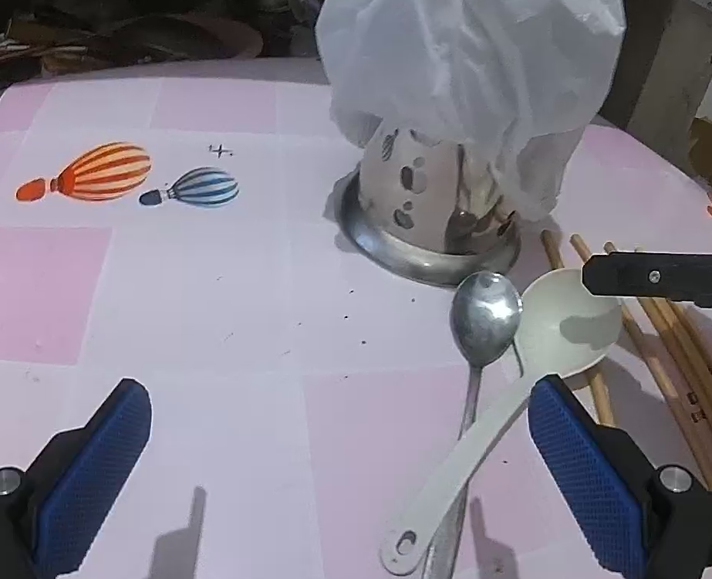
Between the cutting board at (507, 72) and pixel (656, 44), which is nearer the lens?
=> I can't answer that: there isn't a cutting board in the photo.
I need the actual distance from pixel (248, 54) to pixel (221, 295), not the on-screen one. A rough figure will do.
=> roughly 39 centimeters
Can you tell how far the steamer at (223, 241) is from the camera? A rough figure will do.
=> The camera can't see the steamer from here.
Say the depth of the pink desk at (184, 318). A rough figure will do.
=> 21 centimeters or so.
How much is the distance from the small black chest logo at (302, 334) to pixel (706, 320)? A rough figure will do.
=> I don't see a small black chest logo.
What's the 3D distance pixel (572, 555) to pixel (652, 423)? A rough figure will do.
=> Straight line: 9 centimeters.
